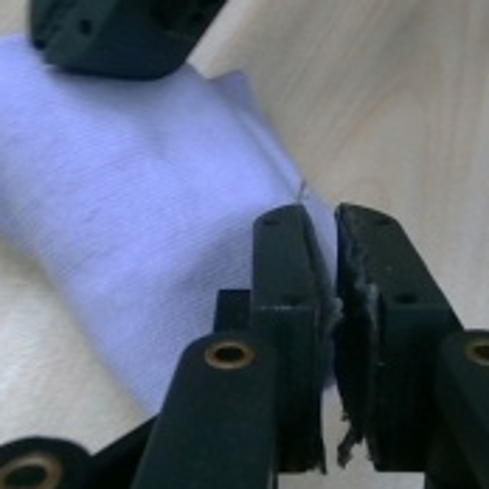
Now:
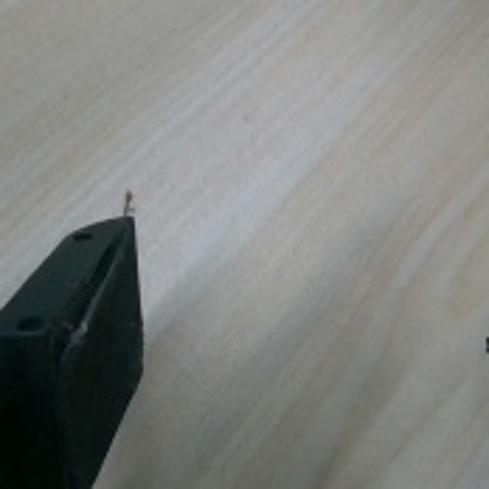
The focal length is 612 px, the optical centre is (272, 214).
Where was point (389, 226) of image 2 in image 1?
out of view
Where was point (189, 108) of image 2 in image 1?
out of view
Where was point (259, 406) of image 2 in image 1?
out of view
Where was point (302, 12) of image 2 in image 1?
out of view
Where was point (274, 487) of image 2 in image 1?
out of view
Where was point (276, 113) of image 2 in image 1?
out of view
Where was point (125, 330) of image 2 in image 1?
on the gripper
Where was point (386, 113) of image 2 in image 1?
out of view
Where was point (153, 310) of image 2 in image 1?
out of view
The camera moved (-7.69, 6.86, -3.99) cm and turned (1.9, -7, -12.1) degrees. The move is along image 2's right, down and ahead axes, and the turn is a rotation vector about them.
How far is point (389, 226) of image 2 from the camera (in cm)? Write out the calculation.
In image 1: out of view, so can't triangulate
Estimated depth ≈ 13.6 cm
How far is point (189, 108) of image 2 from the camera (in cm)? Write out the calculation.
In image 1: out of view, so can't triangulate
Estimated depth ≈ 14.1 cm
